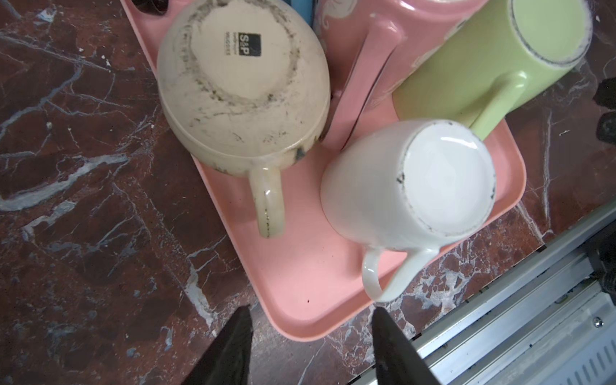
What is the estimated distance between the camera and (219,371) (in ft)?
0.218

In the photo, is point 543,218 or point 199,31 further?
point 543,218

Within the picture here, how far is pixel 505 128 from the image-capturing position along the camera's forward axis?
22.9 centimetres

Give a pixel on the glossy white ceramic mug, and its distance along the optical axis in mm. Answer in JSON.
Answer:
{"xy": [408, 193], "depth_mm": 109}

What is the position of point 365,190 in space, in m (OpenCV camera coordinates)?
(0.031, -0.001, 0.130)

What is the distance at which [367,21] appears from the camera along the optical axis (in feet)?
0.375

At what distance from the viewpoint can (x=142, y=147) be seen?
191 millimetres

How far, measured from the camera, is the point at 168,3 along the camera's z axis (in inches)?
7.46

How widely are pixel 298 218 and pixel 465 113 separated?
0.148 meters

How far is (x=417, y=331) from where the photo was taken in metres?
0.217

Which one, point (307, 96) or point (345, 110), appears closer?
point (307, 96)

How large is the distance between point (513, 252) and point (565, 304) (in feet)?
0.243

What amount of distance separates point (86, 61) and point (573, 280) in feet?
1.578

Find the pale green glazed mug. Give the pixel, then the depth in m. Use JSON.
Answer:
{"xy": [495, 53], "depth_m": 0.137}

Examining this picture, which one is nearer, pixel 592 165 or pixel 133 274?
pixel 133 274

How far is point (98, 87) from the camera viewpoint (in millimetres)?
188

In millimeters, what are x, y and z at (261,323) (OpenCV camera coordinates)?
(-37, 97, 197)

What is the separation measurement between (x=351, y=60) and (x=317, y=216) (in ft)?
0.375

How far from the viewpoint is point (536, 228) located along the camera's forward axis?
24.4cm
